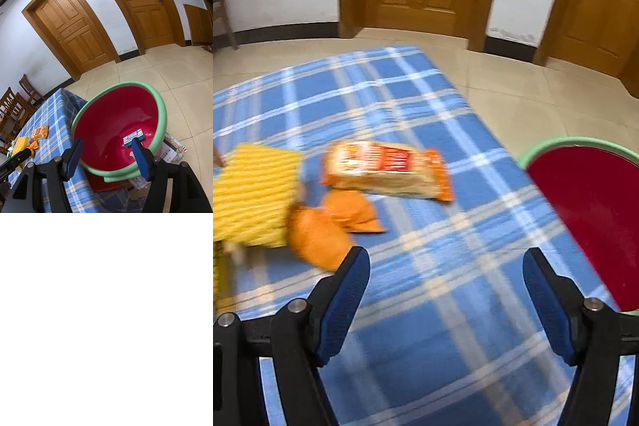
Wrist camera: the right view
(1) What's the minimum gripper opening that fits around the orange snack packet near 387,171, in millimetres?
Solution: The orange snack packet near 387,171 is approximately 41 millimetres in width.
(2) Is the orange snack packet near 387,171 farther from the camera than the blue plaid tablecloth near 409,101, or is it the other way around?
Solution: Checking the orange snack packet near 387,171 against the blue plaid tablecloth near 409,101, the farther from the camera turns out to be the blue plaid tablecloth.
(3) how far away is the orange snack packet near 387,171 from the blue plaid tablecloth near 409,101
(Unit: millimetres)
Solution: The distance separating the blue plaid tablecloth near 409,101 and the orange snack packet near 387,171 is roughly 118 millimetres.
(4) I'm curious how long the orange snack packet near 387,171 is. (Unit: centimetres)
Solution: The longest side of the orange snack packet near 387,171 is approximately 9.8 centimetres.
